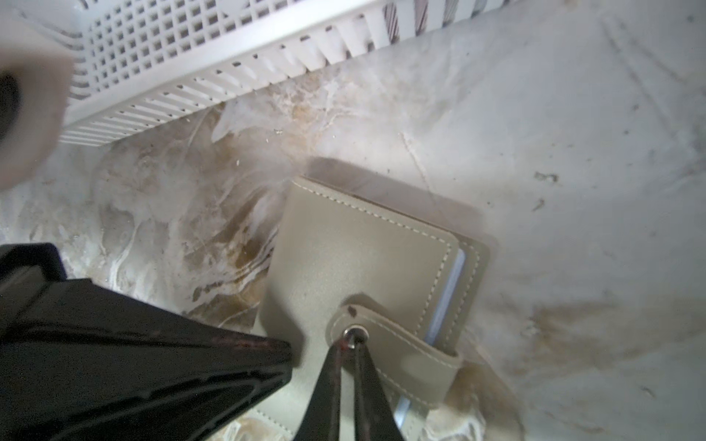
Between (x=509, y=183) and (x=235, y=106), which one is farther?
(x=235, y=106)

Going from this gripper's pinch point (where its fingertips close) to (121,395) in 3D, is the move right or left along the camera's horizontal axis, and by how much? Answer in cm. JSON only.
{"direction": "left", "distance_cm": 5.9}

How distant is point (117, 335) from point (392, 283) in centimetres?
8.8

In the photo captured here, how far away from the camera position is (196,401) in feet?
0.305

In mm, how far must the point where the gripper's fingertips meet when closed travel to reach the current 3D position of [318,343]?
14

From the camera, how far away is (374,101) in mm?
106

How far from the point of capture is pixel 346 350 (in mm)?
94

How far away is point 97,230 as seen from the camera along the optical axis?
16.6 cm

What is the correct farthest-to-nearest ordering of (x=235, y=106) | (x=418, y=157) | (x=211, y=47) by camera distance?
(x=235, y=106), (x=418, y=157), (x=211, y=47)

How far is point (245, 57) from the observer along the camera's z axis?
0.258 feet

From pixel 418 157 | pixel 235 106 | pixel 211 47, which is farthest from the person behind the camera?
pixel 235 106

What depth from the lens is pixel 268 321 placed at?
0.109 metres

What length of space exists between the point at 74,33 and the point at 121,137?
0.248 feet

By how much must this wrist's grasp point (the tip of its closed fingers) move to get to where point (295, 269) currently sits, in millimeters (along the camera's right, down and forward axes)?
(-23, -31, 9)

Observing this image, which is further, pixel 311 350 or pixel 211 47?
pixel 311 350

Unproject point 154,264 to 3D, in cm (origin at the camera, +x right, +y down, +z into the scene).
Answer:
(-11.8, 2.6, 15.1)

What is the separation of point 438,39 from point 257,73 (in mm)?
73

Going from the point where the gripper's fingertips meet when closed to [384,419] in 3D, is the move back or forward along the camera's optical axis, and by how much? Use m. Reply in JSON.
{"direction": "back", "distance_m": 0.033}

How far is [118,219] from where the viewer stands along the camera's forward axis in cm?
15.9

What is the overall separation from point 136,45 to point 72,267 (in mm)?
151

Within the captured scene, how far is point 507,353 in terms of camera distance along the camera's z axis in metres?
0.095

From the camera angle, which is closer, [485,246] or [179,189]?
[485,246]

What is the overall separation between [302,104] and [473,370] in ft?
0.426

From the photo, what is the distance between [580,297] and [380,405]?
7.9 cm

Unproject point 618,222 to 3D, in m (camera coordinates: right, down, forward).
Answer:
(0.091, 0.001, 0.083)

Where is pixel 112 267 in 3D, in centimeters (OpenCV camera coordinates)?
(-15.6, 3.0, 16.4)

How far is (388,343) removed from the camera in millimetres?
91
